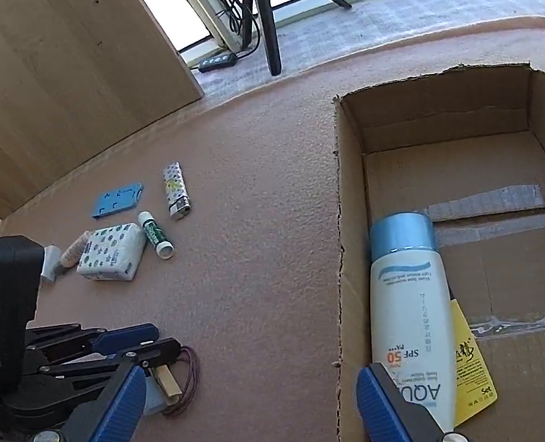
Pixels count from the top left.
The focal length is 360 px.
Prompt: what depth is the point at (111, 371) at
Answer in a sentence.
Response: In this image, the depth of the point at (111, 371) is roughly 0.197 m.

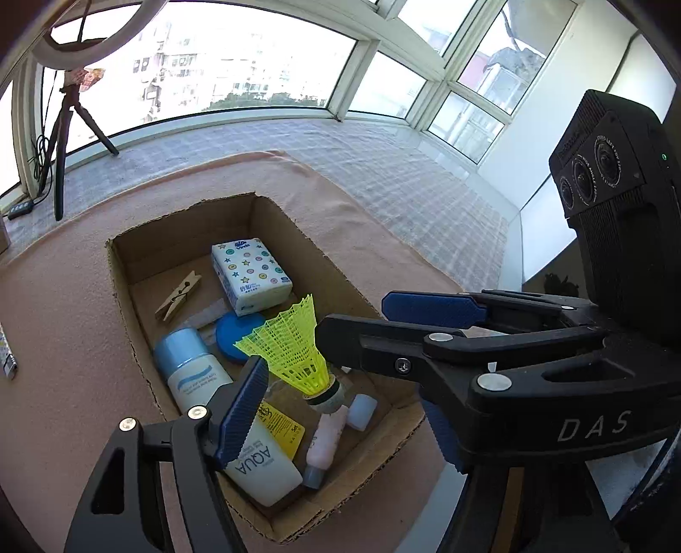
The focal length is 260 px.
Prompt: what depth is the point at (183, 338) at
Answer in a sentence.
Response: In this image, the depth of the point at (183, 338) is roughly 0.170 m.

